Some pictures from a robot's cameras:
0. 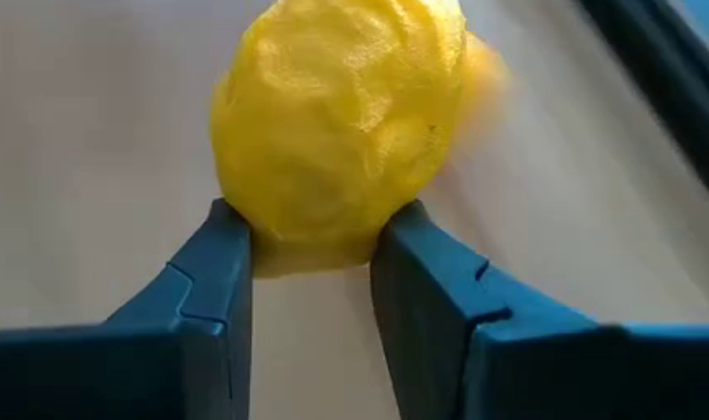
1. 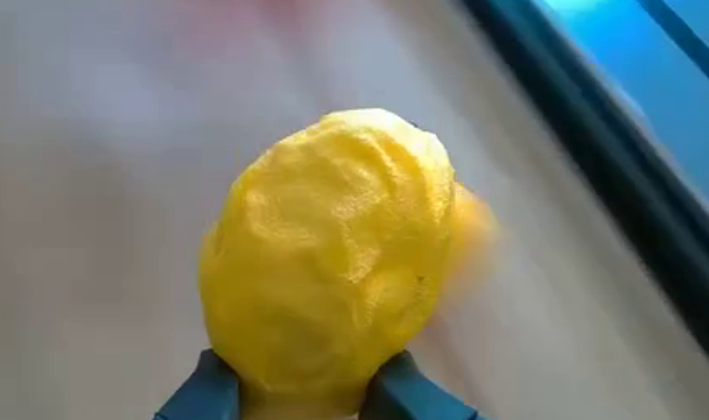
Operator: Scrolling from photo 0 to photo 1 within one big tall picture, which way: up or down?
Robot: up
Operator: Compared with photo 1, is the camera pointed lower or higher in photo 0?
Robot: lower
